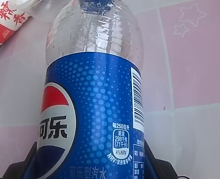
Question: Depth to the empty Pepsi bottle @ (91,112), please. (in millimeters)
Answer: 88 millimeters

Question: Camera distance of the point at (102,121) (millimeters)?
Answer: 88 millimeters

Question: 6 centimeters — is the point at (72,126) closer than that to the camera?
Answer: No

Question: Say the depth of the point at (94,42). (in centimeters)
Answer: 10.4 centimeters

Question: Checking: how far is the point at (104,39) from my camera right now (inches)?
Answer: 4.2 inches

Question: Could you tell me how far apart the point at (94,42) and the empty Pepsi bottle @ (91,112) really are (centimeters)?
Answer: 4.0 centimeters

